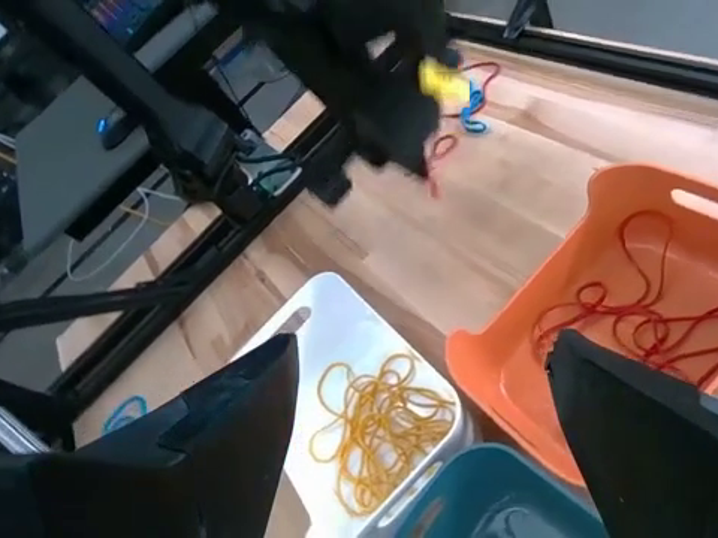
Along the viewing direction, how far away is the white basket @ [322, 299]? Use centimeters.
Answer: The white basket @ [322, 299] sits about 44.5 centimeters away.
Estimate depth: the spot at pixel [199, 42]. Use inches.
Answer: 31.8 inches from the camera.
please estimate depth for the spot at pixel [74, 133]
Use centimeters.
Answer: Estimated at 105.9 centimeters.
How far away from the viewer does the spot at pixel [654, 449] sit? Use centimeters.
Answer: It's roughly 6.9 centimeters from the lens.
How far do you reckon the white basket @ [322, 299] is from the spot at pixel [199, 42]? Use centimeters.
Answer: About 58.5 centimeters apart.
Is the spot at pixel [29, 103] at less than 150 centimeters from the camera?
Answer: no
